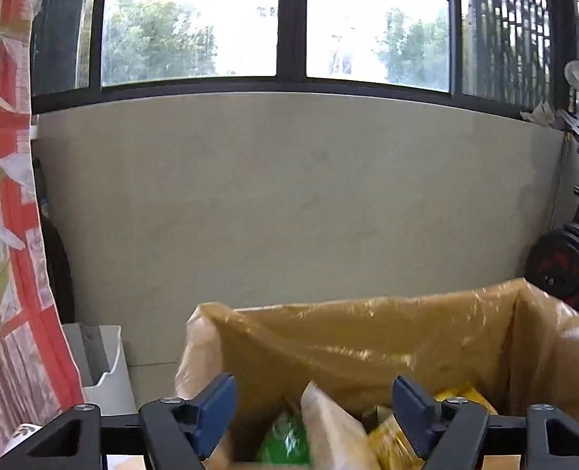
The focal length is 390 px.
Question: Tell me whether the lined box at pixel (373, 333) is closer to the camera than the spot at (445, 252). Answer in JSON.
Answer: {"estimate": true}

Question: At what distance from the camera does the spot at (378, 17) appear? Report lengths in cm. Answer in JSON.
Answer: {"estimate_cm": 144}

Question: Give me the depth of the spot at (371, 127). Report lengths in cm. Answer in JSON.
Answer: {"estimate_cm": 140}

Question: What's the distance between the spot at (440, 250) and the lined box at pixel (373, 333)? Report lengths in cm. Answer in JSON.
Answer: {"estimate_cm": 139}

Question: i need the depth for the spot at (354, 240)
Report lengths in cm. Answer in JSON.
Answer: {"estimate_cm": 148}

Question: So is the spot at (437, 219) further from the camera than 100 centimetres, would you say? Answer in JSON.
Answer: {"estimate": true}

